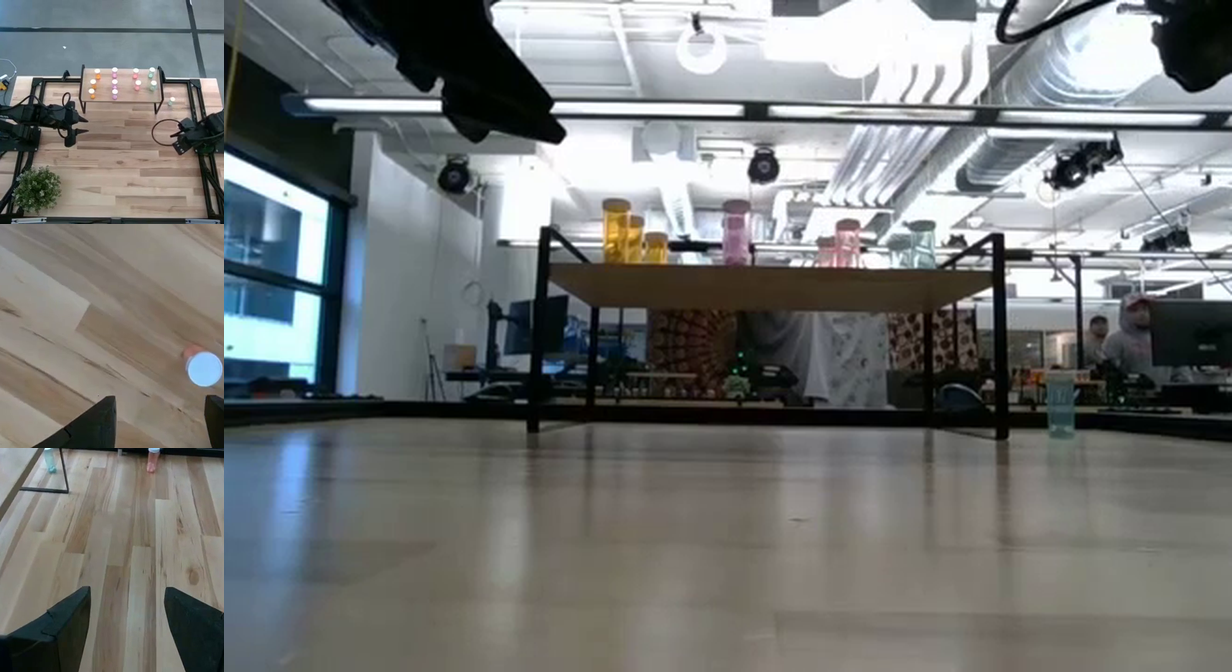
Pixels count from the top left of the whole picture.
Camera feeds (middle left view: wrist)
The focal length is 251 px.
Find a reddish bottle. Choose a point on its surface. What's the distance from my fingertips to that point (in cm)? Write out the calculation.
Where the fingertips would meet: at (165, 405), depth ≈ 10.9 cm
Reddish bottle: at (203, 367), depth ≈ 19.2 cm
Ahead = object depth - fingertip depth = 19.2 - 10.9 = 8.3 cm
Right of the fingertips ≈ 3.7 cm
Down from the fingertips ≈ -1.4 cm
Distance = √(ahead² + right² + down²) = √(8.3² + 3.7² + (-1.4)²) = 9.2 cm
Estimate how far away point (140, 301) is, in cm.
24.5
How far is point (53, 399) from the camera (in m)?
0.27
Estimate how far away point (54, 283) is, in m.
0.25
